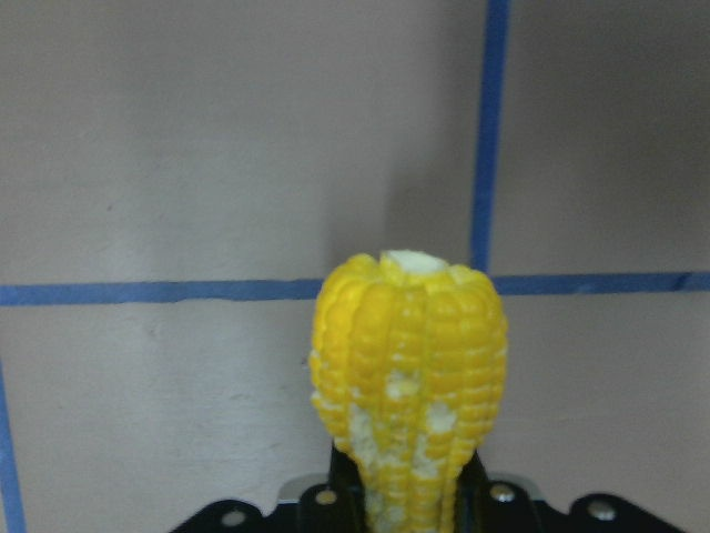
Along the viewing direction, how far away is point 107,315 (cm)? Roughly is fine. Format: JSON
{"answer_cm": 24}
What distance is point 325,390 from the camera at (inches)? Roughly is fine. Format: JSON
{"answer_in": 6}
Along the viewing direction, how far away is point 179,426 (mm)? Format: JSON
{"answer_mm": 255}
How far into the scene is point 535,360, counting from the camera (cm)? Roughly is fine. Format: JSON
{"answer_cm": 25}
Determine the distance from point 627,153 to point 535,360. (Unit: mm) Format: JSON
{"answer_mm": 106}
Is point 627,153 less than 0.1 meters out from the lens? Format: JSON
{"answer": false}
